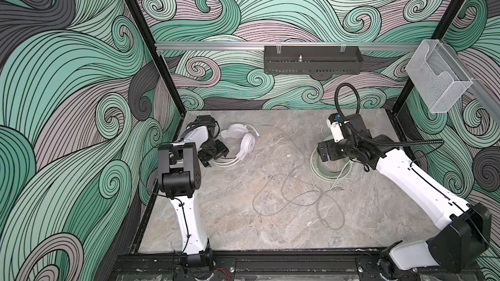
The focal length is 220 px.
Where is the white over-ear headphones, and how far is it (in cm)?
(237, 131), 106.9 cm
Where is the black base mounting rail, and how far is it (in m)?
(137, 262), 0.777 m
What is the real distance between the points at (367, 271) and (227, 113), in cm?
94.8
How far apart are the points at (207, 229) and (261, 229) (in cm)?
20.3
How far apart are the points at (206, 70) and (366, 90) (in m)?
0.83
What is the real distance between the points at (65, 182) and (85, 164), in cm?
7.3
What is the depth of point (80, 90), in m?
0.64
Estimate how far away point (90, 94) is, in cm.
67.3
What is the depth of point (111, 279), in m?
0.73
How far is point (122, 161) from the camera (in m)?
0.81
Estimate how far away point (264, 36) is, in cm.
97.6
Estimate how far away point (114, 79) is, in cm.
76.8
